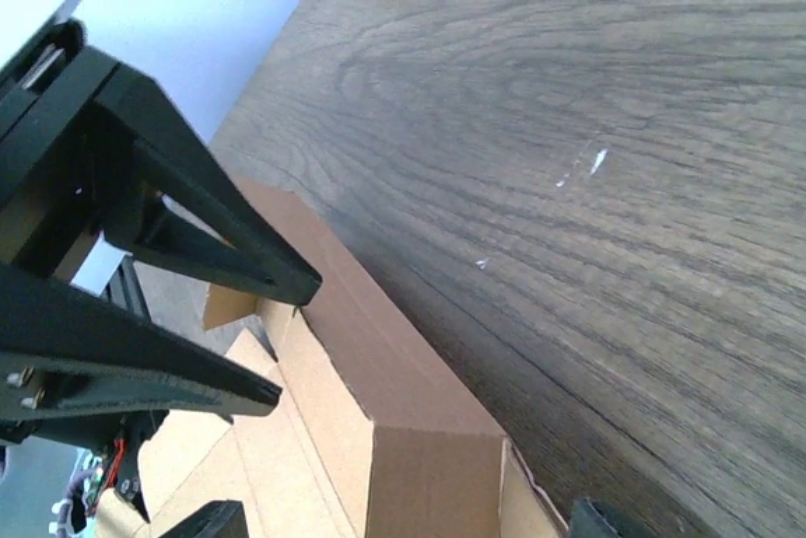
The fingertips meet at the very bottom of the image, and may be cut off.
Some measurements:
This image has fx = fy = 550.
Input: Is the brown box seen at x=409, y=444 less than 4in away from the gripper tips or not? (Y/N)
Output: Y.
